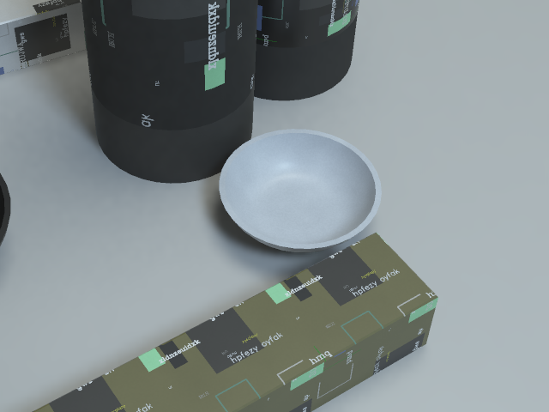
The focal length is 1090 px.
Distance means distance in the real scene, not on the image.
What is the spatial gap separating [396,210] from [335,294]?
103mm

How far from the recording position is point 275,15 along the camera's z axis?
1.919 feet

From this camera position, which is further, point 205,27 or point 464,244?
point 464,244

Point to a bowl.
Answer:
(299,190)

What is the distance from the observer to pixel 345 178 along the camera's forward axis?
57.9cm

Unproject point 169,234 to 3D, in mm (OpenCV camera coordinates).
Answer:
(-54, 15, 560)

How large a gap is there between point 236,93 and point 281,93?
0.242ft

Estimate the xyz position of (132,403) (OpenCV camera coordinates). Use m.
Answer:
(-0.059, 0.082, 0.448)

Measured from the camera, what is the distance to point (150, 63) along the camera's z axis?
0.522 meters

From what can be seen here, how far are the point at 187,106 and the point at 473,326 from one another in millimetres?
178

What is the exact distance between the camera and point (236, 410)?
44.9 cm

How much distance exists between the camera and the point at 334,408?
0.496 metres

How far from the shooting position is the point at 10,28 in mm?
615

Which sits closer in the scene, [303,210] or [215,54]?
[215,54]

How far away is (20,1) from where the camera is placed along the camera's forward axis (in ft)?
2.045

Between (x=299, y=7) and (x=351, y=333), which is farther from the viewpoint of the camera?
(x=299, y=7)

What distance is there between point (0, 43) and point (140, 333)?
0.205 meters

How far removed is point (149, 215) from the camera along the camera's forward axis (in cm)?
56.9
